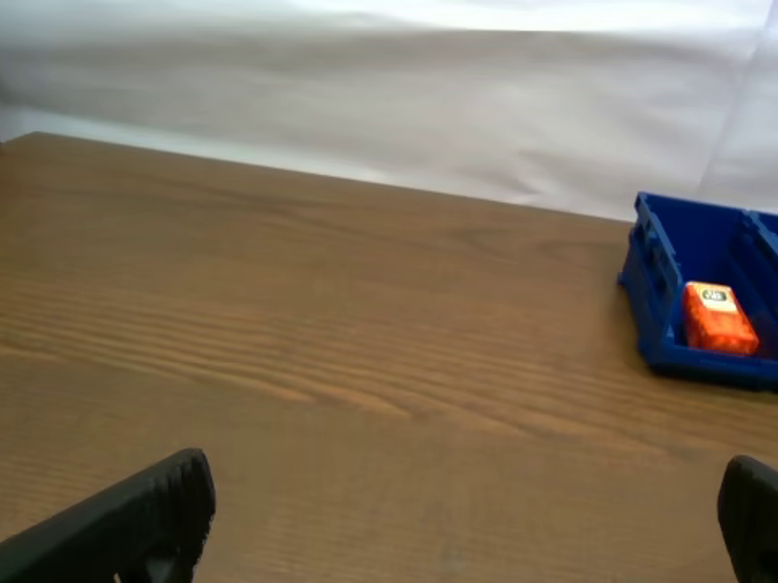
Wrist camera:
**Question:** how far is the orange candy in front of gripper along the direction its pointing
(in centimetres) Roughly is fine. Tell me briefly.
**Answer:** Roughly 26 centimeters.

**Question:** is the orange candy more right than the gripper fingers
Write 1 for yes and 0 for no.
**Answer:** 1

